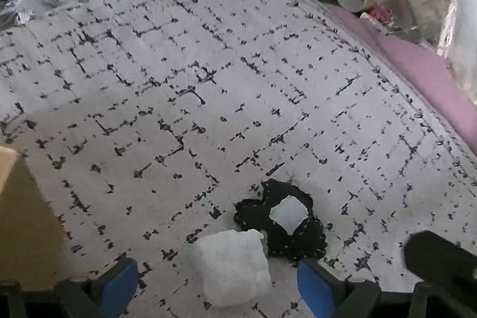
To pick up the white wad, how wide is it across in metres? Round it. Just the number.
0.04
Of the bed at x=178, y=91 and the white wad, which sits deeper in the scene?
bed
